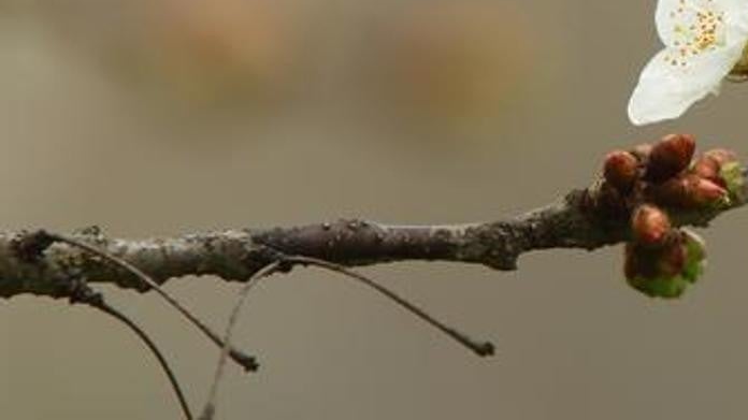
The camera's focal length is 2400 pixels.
What is the distance between the camera and the white blossom at (701, 25)?
35.9cm

Measure the thin dry twig at (161, 293) for me, longest side.
3.4cm

Need the flower petal at (676, 85)'s length.
1.8cm

Please tell me the depth of the thin dry twig at (161, 293) as seen from the camera.
31.7cm

